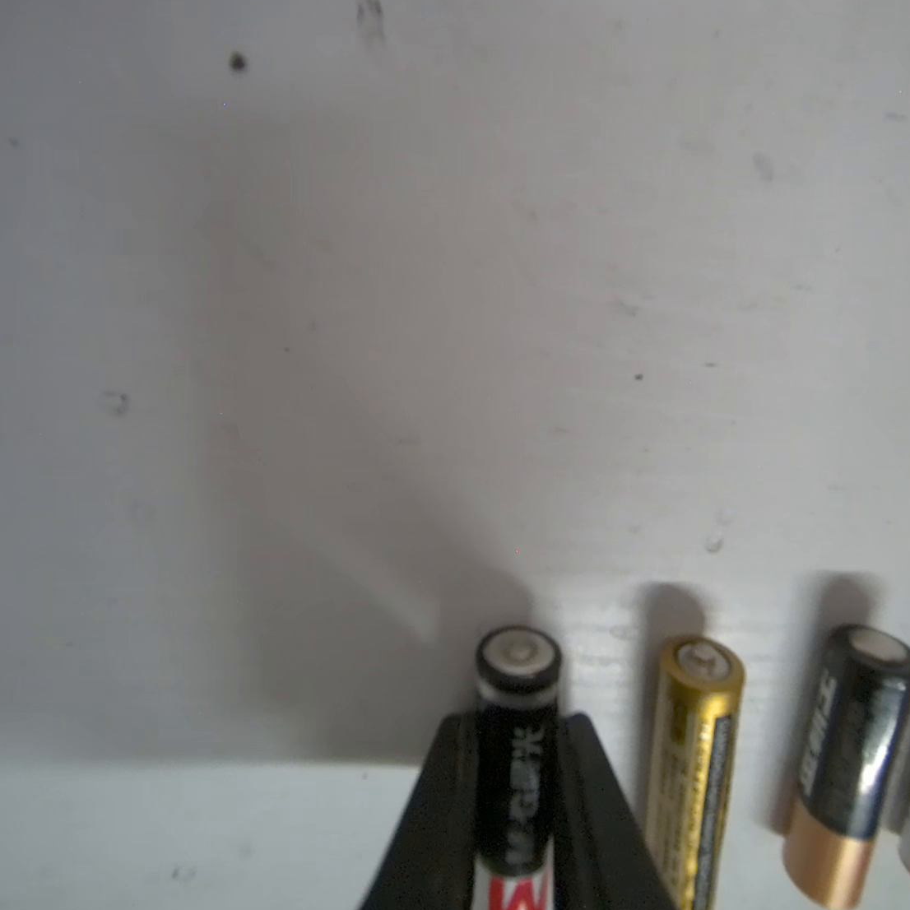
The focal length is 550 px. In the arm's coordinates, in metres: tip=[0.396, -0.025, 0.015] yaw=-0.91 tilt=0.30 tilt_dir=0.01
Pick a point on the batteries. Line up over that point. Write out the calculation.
Batteries: at (847, 751)
Going straight down, the gripper lands at: (520, 736)
Error right in the picture ≈ 0.055 m
Error up in the picture ≈ -0.002 m
Picture right, in the arm's axes = (cos(yaw), sin(yaw)) = (cos(-0.91), sin(-0.91)) = (0.614, -0.790)
Picture up, in the arm's axes = (-sin(yaw), cos(yaw)) = (0.790, 0.614)
Move = error right × picture right + error up × picture up = 0.055 × (0.614, -0.790) + (-0.002) × (0.790, 0.614) = (0.032, -0.045) m
Goal = tip + move = (0.396, -0.025) + (0.032, -0.045) = (0.428, -0.070) m
Distance to move = √(0.032² + (-0.045)²) = 0.055 m
Lined up to begin with (within 0.02 m)? 0.055 ≥ 0.02, so no
